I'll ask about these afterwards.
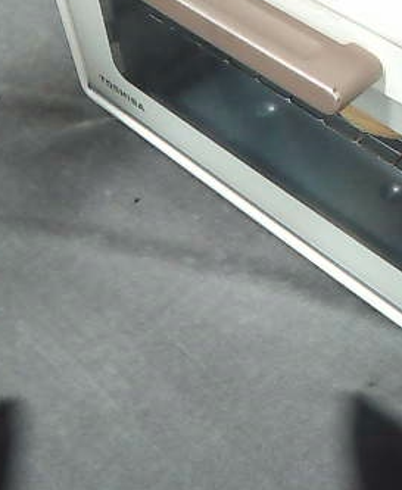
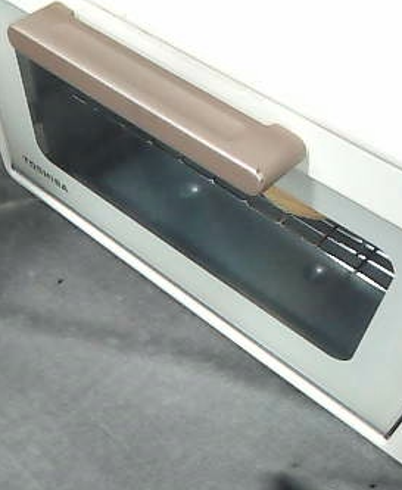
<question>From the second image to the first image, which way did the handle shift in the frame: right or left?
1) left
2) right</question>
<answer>2</answer>
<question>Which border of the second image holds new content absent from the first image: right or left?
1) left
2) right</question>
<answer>2</answer>
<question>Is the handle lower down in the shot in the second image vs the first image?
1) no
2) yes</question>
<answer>2</answer>
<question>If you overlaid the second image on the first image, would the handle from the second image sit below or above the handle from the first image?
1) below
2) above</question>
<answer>1</answer>
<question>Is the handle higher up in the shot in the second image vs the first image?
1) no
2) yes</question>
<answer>1</answer>
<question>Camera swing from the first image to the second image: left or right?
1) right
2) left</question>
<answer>1</answer>
